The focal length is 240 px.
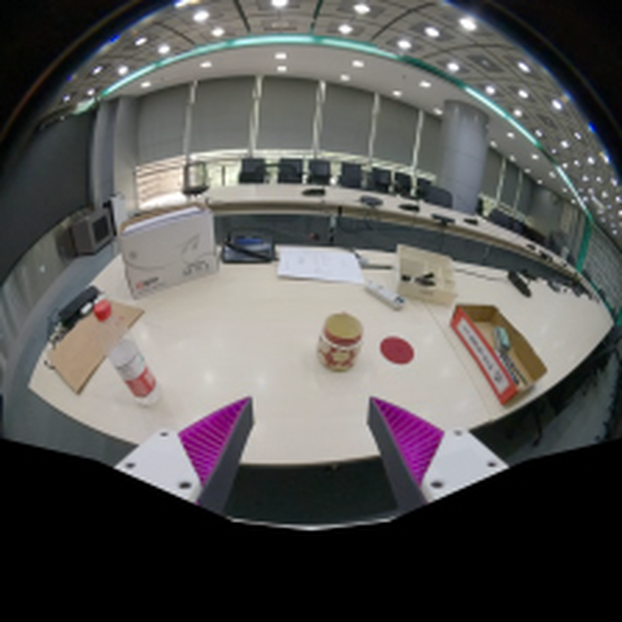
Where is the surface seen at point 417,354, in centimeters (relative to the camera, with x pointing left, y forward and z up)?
(-26.2, 55.8, -11.0)

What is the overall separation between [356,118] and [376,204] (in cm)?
415.0

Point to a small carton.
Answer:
(423, 276)

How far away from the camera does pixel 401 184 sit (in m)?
5.148

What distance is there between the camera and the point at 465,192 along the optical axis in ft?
10.893

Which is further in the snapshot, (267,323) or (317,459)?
(267,323)

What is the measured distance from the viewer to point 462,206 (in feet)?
11.375

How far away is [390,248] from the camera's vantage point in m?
2.130

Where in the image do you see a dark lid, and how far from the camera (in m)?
[342,340], 0.453 m

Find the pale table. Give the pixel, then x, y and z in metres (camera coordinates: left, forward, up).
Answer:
(265, 348), at (0.106, 0.535, -0.087)

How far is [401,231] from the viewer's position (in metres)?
2.040

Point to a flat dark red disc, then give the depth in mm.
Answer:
(398, 351), 560 mm

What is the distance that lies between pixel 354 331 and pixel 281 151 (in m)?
5.268

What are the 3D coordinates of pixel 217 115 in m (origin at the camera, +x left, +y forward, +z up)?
(1.944, 3.428, 3.999)

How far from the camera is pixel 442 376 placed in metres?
0.501

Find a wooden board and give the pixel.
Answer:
(84,345)

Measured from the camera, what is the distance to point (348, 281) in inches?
31.37

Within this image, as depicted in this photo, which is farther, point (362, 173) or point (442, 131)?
point (362, 173)

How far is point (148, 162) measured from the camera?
3563mm

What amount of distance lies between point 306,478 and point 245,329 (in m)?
0.921

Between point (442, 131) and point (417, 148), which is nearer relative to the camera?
point (442, 131)

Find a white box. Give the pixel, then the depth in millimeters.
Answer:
(167, 248), 619 millimeters

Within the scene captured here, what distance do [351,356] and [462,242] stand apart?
2416mm
